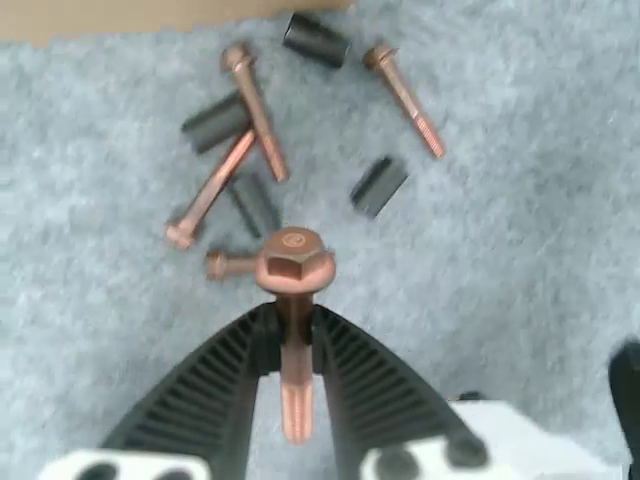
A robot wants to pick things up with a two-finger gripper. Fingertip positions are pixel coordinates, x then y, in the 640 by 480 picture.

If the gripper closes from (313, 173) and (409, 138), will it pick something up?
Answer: No

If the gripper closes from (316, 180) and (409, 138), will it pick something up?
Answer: No

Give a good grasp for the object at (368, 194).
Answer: [[351, 167], [399, 209]]

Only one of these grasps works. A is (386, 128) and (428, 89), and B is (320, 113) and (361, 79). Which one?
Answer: A

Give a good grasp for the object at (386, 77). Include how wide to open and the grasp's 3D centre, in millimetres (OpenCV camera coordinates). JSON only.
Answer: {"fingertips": [[386, 122], [424, 88]], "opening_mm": 32, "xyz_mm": [52, -81, 270]}

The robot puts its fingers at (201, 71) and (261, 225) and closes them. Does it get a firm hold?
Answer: No

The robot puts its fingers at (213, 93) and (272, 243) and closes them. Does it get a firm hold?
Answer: Yes

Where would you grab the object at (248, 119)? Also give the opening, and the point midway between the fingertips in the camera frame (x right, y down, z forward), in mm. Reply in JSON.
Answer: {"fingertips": [[155, 159], [303, 122]], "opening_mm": 84, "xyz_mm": [-48, -55, 249]}

